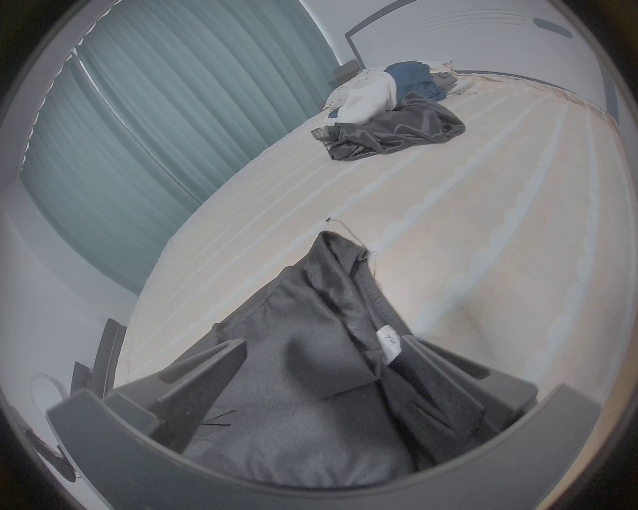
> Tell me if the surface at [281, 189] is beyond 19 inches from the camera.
No.
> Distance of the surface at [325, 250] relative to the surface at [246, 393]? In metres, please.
0.144 metres.
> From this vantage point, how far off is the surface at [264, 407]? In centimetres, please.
9.9 centimetres.
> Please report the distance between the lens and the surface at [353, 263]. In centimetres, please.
14.3 centimetres.
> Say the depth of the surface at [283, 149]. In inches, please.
26.5 inches.
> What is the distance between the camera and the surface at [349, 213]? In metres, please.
0.199 metres.
